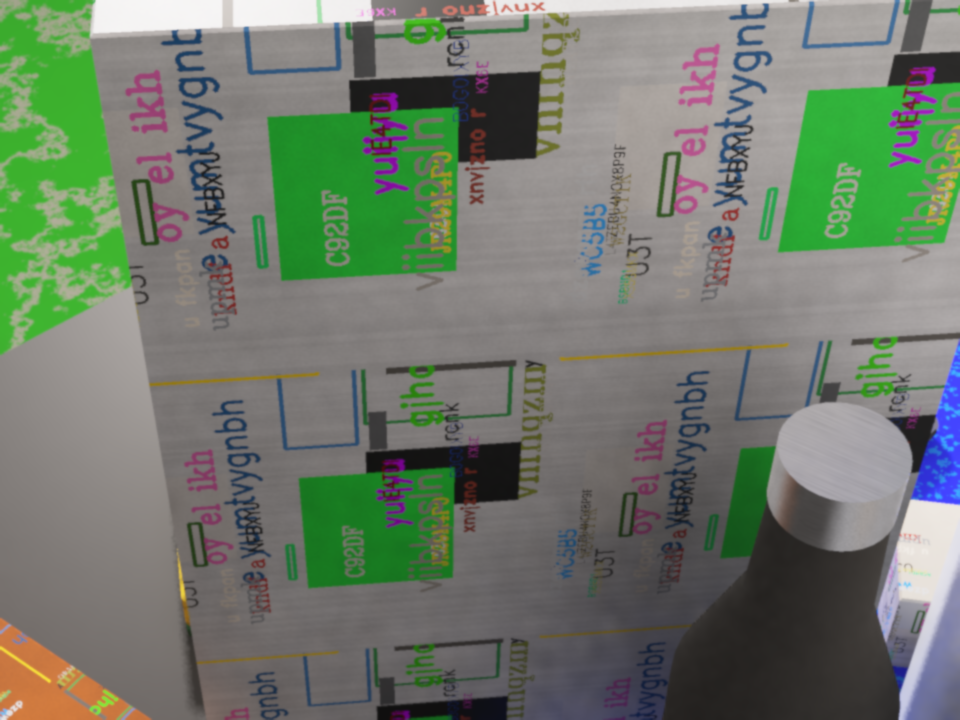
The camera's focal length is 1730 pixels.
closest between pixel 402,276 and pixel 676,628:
Pixel 402,276.
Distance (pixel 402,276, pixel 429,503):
87 millimetres.
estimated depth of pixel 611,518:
498 millimetres.
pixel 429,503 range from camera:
485 millimetres.
